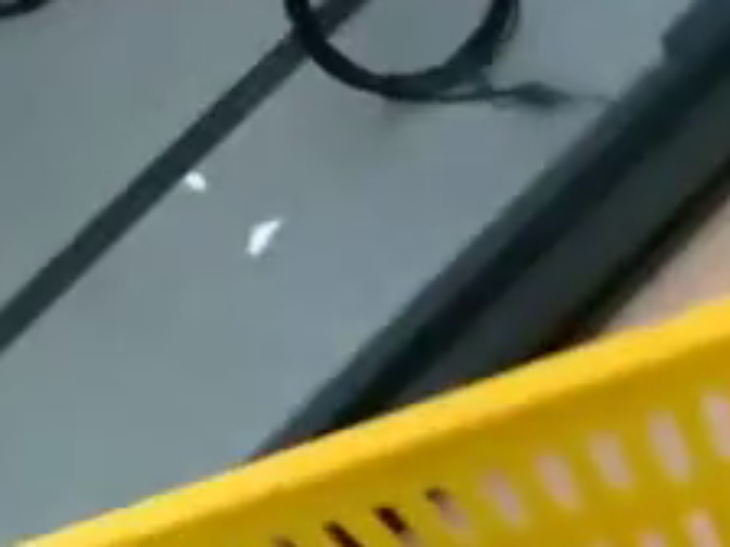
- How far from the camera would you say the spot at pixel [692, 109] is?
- Maybe 178 mm.
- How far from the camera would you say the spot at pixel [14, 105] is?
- Maybe 1917 mm.
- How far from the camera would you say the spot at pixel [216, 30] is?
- Maybe 1794 mm.
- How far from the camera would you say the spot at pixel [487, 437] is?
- Maybe 113 mm.
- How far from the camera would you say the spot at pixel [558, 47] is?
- Maybe 1430 mm.
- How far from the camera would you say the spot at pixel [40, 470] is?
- Maybe 1447 mm.
